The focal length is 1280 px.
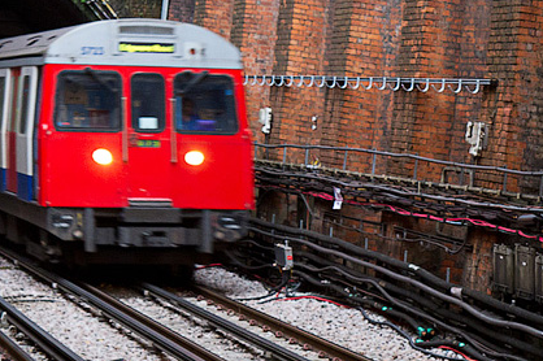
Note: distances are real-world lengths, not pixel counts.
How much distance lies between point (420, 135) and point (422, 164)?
14.2 inches

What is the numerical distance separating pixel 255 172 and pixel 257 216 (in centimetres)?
73

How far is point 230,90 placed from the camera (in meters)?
15.1

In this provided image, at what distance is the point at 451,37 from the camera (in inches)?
645

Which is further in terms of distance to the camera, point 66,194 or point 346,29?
point 346,29

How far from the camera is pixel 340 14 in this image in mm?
18573

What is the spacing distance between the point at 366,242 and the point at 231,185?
5.84 ft

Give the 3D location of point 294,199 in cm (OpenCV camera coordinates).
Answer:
(31, 25, 1724)

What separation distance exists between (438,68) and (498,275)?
15.5 ft

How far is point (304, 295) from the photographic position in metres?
15.0

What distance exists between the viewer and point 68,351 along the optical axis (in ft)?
35.8

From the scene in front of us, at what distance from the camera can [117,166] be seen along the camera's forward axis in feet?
48.2

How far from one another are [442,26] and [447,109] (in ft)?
3.77

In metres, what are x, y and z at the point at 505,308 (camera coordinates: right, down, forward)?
(2.14, 1.17, 11.67)

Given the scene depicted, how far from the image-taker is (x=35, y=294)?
1487 cm

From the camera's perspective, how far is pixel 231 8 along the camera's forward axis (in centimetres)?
2409

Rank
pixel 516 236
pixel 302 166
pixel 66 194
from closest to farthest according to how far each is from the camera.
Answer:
pixel 516 236 → pixel 66 194 → pixel 302 166

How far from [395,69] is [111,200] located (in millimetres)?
4798

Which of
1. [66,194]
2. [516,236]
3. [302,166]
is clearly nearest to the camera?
[516,236]

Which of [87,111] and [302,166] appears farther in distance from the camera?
[302,166]

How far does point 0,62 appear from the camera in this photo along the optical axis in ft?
55.8

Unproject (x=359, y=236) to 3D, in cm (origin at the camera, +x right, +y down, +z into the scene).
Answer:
(107, 69, 1566)

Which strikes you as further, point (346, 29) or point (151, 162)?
point (346, 29)
